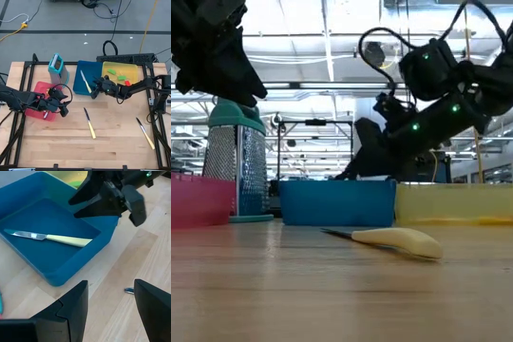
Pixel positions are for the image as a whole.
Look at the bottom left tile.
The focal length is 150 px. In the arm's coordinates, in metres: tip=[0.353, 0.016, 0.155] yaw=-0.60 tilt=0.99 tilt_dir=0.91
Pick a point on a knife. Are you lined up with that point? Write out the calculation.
Knife: pixel (49, 238)
Spot straight below the gripper: (93, 332)
Offset right in the picture: about -0.099 m
Offset up in the picture: about 0.185 m
Picture right, in the arm's axes = (cos(yaw), sin(yaw)) = (cos(-0.60), sin(-0.60)) = (0.825, -0.565)
Picture up, in the arm's axes = (-sin(yaw), cos(yaw)) = (0.565, 0.825)
Move = offset right * picture right + offset up * picture up = -0.099 * (0.825, -0.565) + 0.185 * (0.565, 0.825) = (0.023, 0.209) m
New position = tip + move = (0.353, 0.016) + (0.023, 0.209) = (0.376, 0.225) m
Distance to move = sqrt(0.023^2 + 0.209^2) = 0.210 m
Lined up (within 0.02 m)? 0.210 >= 0.02, so no
